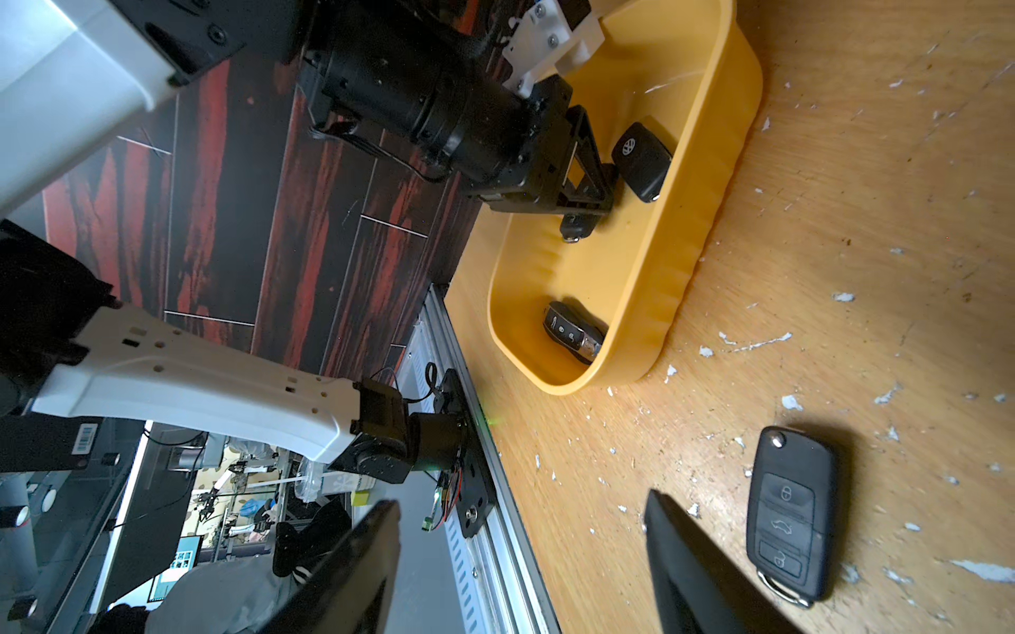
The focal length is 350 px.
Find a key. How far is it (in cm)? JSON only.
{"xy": [794, 478], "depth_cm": 15.7}
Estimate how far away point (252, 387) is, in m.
0.297
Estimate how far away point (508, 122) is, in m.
0.207
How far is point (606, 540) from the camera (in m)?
0.253
